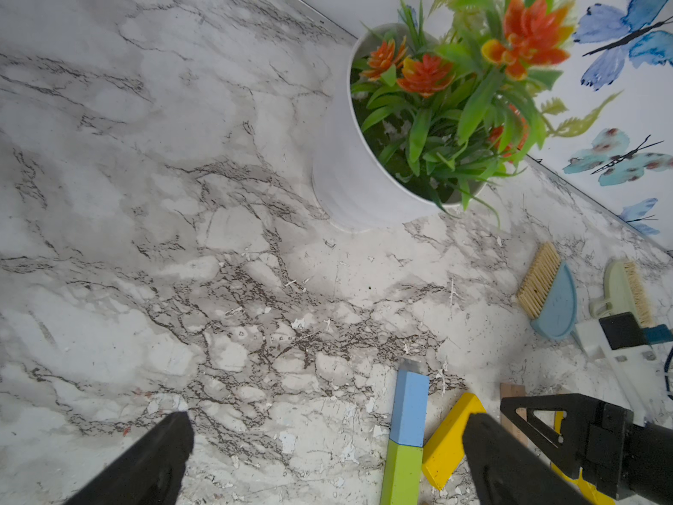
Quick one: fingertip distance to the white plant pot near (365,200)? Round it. 0.15 m.
